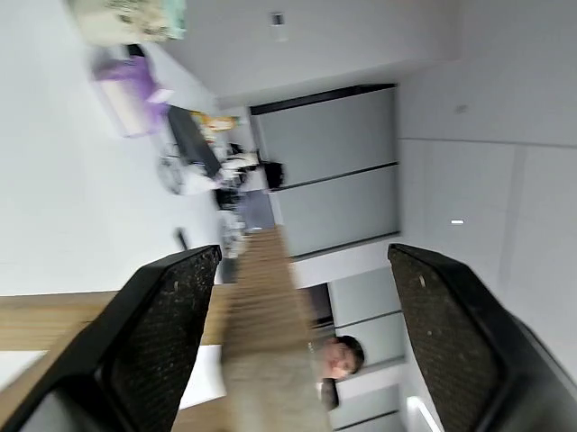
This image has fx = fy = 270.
(1) Work out how far point (179, 298) is from the camera's viewpoint. Report lengths in cm. Roughly is fine.
Solution: about 7 cm
(2) So how far away from us is point (28, 33) in this picture? Report lengths in cm. Roughly is fine.
Solution: about 30 cm
(3) How far off is point (28, 33) from point (179, 298)? Report lengths in cm. Roughly is fine.
Solution: about 44 cm
(4) distance point (289, 418) and point (96, 74)
Report lengths in cm. Roughly is fine.
Solution: about 58 cm
